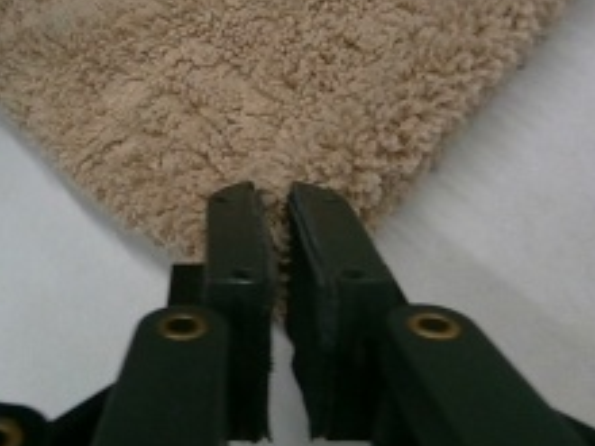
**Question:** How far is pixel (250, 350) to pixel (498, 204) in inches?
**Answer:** 2.8in

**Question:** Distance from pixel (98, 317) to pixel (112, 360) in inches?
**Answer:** 0.4in

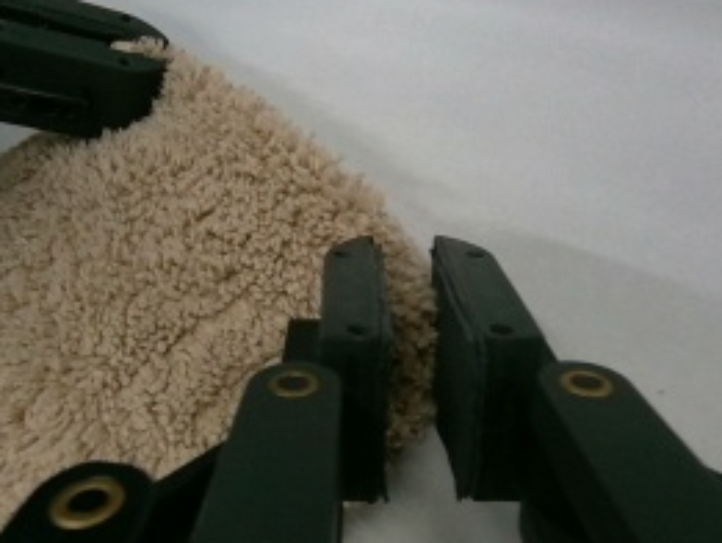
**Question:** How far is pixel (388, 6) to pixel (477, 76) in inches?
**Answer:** 1.4in

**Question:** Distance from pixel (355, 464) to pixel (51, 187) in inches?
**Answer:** 4.3in

